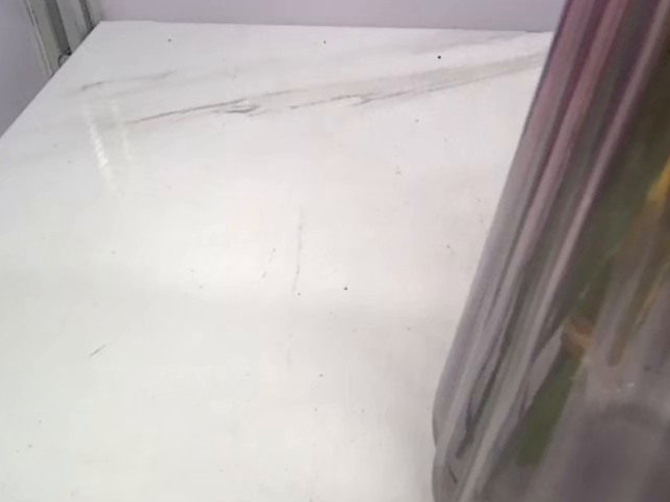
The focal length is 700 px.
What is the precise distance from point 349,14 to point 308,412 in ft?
0.948

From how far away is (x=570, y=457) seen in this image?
0.120 meters

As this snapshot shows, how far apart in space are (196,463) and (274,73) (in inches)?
9.19

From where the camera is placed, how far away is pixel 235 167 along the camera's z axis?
32.5cm

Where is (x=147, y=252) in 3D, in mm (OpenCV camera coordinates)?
(-78, 1, 286)

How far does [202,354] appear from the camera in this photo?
243mm

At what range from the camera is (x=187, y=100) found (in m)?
0.373

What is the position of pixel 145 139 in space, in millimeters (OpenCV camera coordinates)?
(-95, -50, 348)

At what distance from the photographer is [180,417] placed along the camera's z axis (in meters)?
0.224

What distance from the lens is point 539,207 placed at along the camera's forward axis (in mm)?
115

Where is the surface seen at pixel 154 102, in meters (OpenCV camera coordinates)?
(-0.097, -0.072, 0.375)

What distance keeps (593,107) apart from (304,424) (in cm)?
14.6

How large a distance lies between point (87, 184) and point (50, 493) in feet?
0.509

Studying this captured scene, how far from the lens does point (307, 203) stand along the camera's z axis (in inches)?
11.91

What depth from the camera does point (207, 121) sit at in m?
0.357

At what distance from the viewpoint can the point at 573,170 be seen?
0.105m
